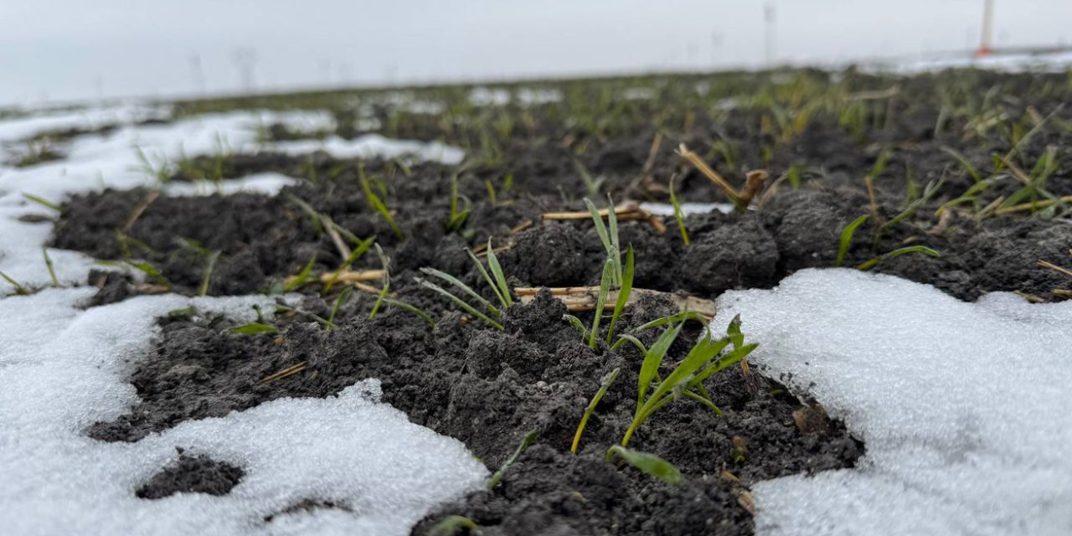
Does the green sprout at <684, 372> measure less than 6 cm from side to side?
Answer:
Yes.
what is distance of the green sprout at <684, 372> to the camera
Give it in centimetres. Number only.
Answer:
38.8
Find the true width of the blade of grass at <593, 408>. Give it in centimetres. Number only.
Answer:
0.4
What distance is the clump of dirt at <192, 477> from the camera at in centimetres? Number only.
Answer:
39.4
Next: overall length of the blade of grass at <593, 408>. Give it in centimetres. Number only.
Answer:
4.6
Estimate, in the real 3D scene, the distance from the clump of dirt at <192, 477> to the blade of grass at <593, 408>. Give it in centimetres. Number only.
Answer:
18.9
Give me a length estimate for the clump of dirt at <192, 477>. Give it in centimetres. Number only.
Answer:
5.1
